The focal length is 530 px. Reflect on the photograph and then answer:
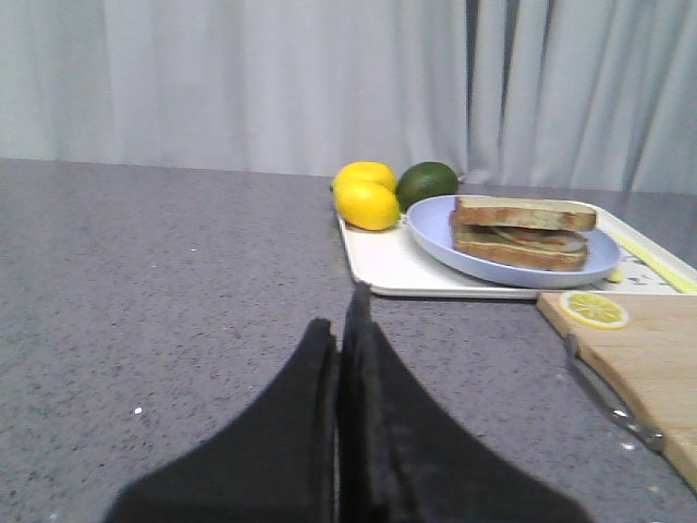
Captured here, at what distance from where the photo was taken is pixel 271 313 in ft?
1.483

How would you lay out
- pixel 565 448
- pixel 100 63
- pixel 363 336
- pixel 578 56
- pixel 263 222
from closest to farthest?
pixel 363 336, pixel 565 448, pixel 263 222, pixel 100 63, pixel 578 56

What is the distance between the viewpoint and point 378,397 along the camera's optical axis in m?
0.085

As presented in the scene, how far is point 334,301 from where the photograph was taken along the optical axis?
47.9 centimetres

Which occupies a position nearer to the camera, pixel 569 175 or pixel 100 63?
pixel 100 63

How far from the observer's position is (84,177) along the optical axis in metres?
0.717

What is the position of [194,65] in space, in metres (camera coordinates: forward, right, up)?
(0.731, -0.211, 0.233)

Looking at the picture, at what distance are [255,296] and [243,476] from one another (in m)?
0.419

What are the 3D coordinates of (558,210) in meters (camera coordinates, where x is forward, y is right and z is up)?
(0.540, 0.210, 0.027)

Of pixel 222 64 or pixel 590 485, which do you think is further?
pixel 222 64

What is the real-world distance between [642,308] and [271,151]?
0.527 metres

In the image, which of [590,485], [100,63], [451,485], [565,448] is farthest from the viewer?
[100,63]

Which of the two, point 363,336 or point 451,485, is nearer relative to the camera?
point 451,485

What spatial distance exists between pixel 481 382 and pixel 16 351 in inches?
13.09

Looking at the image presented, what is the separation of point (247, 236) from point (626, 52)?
62.1 cm

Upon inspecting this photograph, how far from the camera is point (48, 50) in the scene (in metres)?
0.700

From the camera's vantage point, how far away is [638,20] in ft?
2.554

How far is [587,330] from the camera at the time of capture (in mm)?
441

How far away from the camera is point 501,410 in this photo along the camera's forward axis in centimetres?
36.6

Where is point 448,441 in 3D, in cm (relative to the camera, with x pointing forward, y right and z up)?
(7.3, 1.3, -2.8)

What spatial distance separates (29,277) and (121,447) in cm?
23.6

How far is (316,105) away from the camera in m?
0.777

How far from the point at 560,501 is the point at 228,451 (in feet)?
0.129
